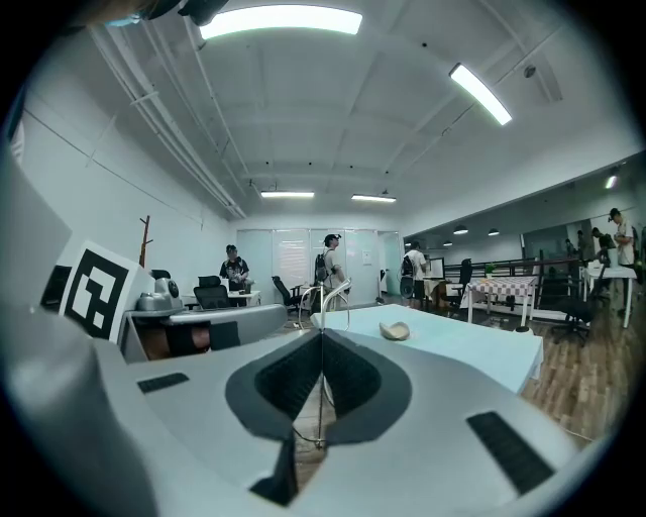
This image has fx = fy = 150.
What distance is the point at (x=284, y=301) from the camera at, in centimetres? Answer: 356.2 centimetres
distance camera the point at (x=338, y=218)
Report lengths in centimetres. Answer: 442.3 centimetres
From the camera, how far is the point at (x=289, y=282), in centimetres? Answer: 403.2 centimetres
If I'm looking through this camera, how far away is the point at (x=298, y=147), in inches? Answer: 107.0 inches
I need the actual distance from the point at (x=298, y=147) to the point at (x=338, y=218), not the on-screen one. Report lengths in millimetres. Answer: 2250 millimetres
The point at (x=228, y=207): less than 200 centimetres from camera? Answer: no
